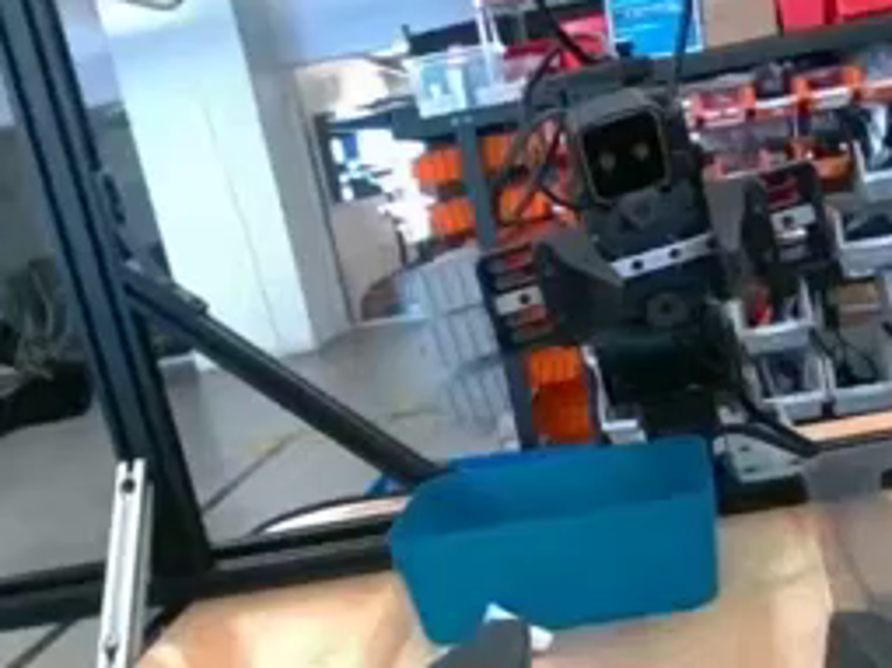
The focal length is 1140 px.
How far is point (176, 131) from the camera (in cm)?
454.9
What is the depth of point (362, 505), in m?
0.878
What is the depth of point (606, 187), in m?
0.591
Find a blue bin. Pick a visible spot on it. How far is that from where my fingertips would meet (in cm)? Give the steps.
Where the fingertips would meet: at (679, 659), depth ≈ 10.9 cm
Blue bin: at (564, 533), depth ≈ 61.2 cm
Ahead = object depth - fingertip depth = 61.2 - 10.9 = 50.3 cm
Right of the fingertips ≈ -1.3 cm
Down from the fingertips ≈ 1.8 cm
Straight-line distance = √(ahead² + right² + down²) = √(50.3² + (-1.3)² + 1.8²) = 50.3 cm
